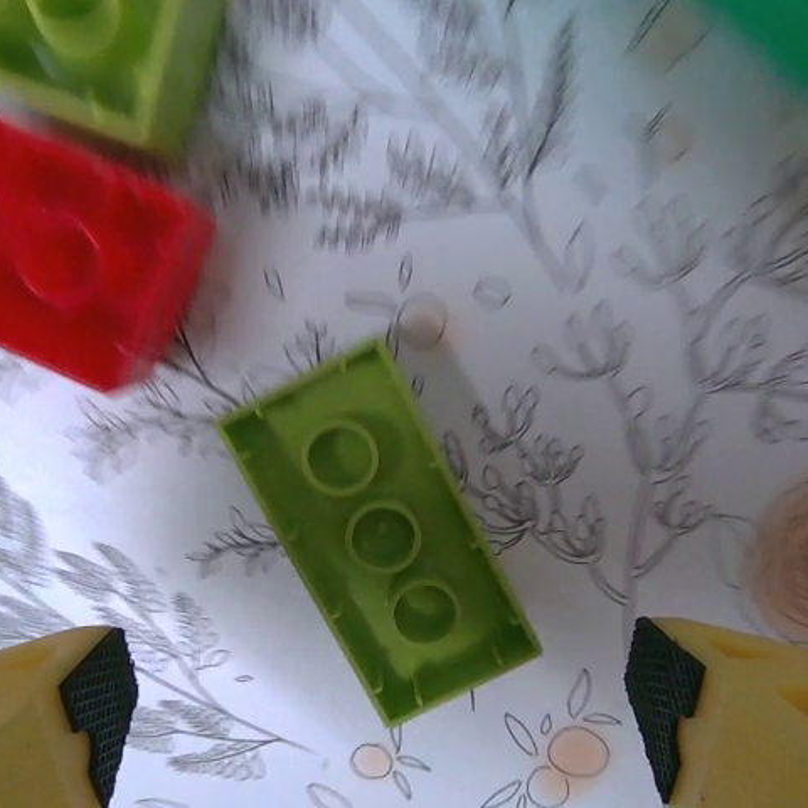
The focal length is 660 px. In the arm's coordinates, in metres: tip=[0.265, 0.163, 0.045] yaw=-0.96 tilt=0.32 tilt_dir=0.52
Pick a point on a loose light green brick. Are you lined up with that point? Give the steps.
Loose light green brick: at (377, 531)
Spot straight below the gripper: (375, 585)
Error right in the picture: about 0.001 m
Error up in the picture: about 0.010 m
Picture right, in the arm's axes = (cos(yaw), sin(yaw)) = (cos(-0.96), sin(-0.96)) = (0.574, -0.819)
Picture up, in the arm's axes = (-sin(yaw), cos(yaw)) = (0.819, 0.574)
Move = error right * picture right + error up * picture up = 0.001 * (0.574, -0.819) + 0.010 * (0.819, 0.574) = (0.009, 0.005) m
Target = tip + move = (0.265, 0.163) + (0.009, 0.005) = (0.274, 0.168) m
Distance to move = sqrt(0.009^2 + 0.005^2) = 0.010 m
Lined up (within 0.02 m)? 0.010 < 0.02, so yes
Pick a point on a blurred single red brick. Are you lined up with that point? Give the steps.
Blurred single red brick: at (15, 228)
Spot straight below the gripper: (375, 585)
Error right in the picture: about -0.053 m
Error up in the picture: about 0.063 m
Picture right, in the arm's axes = (cos(yaw), sin(yaw)) = (cos(-0.96), sin(-0.96)) = (0.574, -0.819)
Picture up, in the arm's axes = (-sin(yaw), cos(yaw)) = (0.819, 0.574)
Move = error right * picture right + error up * picture up = -0.053 * (0.574, -0.819) + 0.063 * (0.819, 0.574) = (0.021, 0.080) m
Target = tip + move = (0.265, 0.163) + (0.021, 0.080) = (0.286, 0.243) m
Distance to move = sqrt(0.021^2 + 0.080^2) = 0.083 m
Lined up (within 0.02 m)? 0.083 >= 0.02, so no
